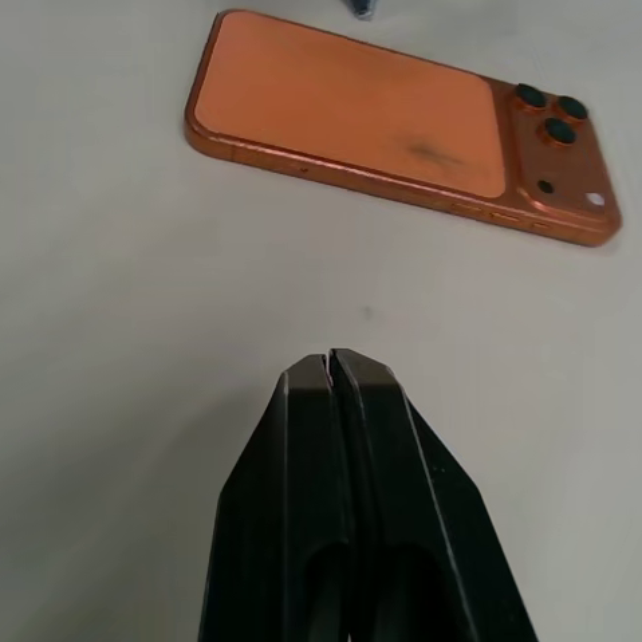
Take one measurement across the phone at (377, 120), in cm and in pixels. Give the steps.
True size ≈ 16.8 cm
Edges: (197, 75), (609, 178)
Size in the image = √((609 - 197)² + (178 - 75)²) = 425 px
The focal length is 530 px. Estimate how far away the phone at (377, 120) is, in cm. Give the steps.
Distance from the camera = focal length × true size / size in the image = 530 × 16.8 / 425 = 21.0 cm
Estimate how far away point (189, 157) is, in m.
0.184
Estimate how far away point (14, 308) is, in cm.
14.5
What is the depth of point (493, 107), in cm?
22.0
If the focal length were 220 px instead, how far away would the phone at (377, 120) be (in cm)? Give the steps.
Distance from the camera = focal length × true size / size in the image = 220 × 16.8 / 425 = 8.7 cm
